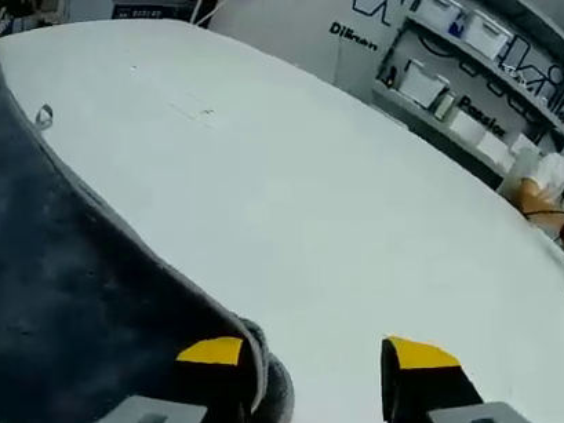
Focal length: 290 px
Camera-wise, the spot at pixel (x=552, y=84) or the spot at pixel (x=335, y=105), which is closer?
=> The spot at pixel (x=335, y=105) is closer to the camera.
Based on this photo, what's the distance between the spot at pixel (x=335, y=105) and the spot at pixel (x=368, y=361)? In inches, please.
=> Best guess: 23.9 inches.
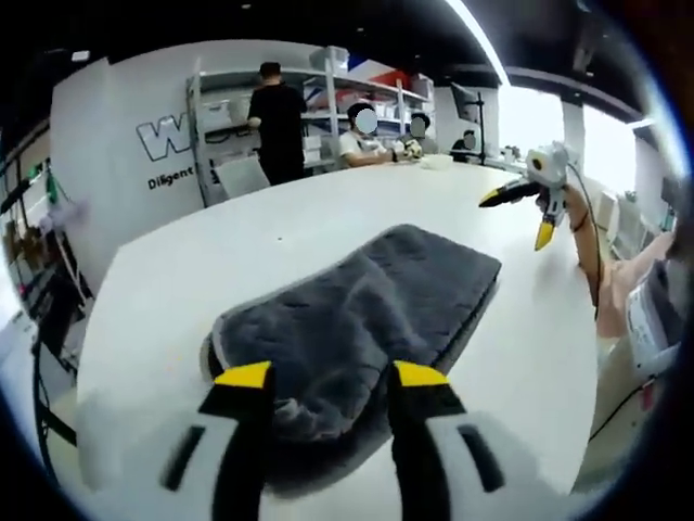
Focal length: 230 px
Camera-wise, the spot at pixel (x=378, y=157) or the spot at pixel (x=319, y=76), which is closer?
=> The spot at pixel (x=378, y=157) is closer to the camera.
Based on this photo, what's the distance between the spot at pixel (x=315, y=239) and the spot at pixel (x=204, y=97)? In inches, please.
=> Best guess: 98.7 inches.
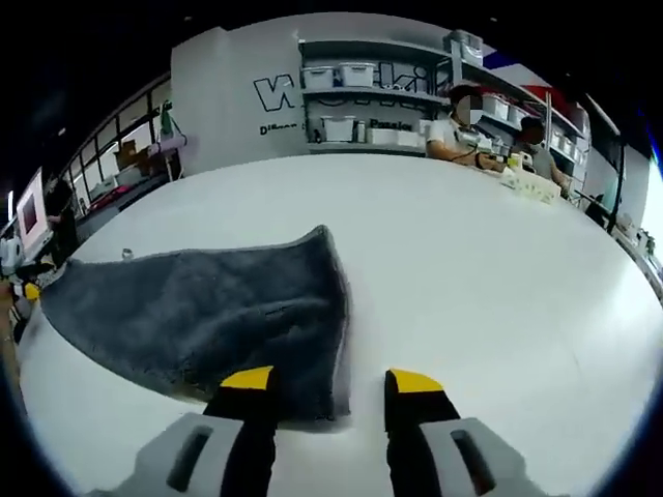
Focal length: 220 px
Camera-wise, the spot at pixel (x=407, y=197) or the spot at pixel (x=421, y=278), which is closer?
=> The spot at pixel (x=421, y=278) is closer to the camera.
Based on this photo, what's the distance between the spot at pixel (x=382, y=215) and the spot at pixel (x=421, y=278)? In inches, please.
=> Best guess: 5.6 inches.
